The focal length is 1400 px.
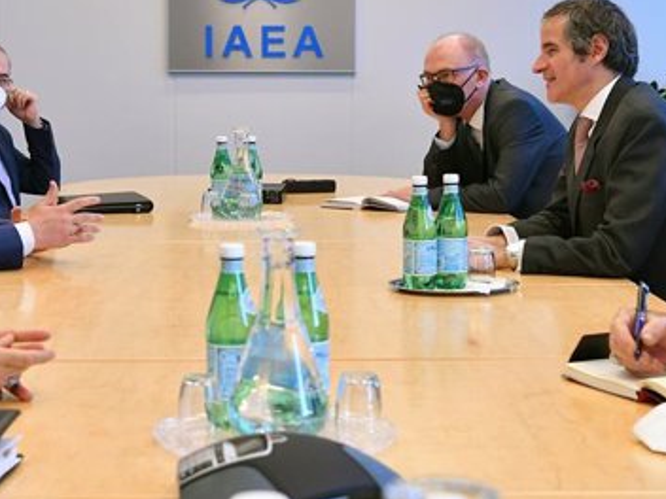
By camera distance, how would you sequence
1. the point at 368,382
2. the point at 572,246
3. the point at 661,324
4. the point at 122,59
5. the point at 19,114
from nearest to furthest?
the point at 368,382 < the point at 661,324 < the point at 572,246 < the point at 19,114 < the point at 122,59

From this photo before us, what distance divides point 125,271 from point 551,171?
2.22 metres

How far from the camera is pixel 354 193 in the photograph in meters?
5.61

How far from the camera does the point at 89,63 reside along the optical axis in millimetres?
7923

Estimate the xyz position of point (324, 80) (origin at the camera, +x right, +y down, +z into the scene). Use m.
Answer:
(-0.05, -0.96, 7.95)

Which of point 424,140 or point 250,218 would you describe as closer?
point 250,218

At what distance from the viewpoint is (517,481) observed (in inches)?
70.5

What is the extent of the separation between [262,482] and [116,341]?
1.18m

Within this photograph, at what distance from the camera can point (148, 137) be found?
798cm

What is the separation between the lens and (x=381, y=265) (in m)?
3.65

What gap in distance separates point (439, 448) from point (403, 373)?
463 millimetres

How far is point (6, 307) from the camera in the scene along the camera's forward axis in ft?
10.1

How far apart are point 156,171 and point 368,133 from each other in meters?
1.23

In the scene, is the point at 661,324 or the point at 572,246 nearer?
the point at 661,324

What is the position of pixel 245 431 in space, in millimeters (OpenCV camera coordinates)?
(-119, 246, 1885)

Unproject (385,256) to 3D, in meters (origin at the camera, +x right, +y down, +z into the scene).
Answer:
(0.14, 0.02, 3.82)

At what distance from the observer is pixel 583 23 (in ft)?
13.2

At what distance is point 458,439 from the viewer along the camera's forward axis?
199 cm

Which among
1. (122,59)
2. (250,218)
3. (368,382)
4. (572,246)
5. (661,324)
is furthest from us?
(122,59)

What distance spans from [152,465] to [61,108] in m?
6.34

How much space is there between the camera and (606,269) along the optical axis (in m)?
3.55

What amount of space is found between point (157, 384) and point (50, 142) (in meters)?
4.46
